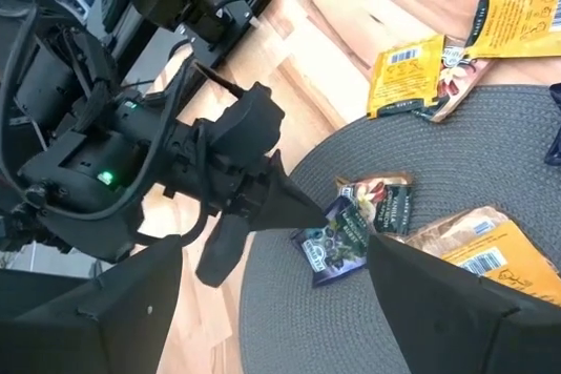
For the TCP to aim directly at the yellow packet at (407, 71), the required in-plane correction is 138 mm right and 49 mm up.
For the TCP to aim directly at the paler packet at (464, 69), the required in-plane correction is 169 mm right and 52 mm up.
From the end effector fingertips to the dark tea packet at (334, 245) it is 222 mm.
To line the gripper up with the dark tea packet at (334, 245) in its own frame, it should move 72 mm right and 103 mm down.
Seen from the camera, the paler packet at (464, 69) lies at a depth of 277 mm.
